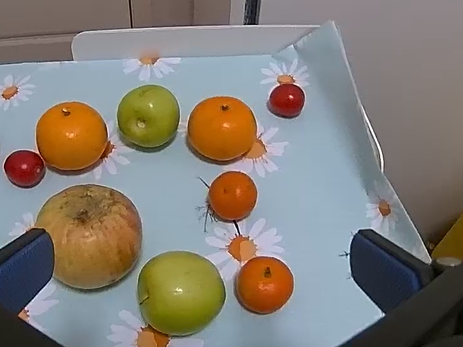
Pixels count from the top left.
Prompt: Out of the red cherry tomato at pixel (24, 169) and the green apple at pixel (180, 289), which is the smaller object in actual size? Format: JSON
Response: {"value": "red cherry tomato"}

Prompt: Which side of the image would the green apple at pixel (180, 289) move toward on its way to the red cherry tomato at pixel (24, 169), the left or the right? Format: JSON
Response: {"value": "left"}

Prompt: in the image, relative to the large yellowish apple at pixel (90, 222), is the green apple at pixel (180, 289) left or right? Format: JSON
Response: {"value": "right"}

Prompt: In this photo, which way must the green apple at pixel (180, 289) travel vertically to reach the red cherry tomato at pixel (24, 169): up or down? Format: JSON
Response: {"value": "up"}

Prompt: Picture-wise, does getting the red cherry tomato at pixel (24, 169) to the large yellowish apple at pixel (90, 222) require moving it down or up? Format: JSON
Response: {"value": "down"}

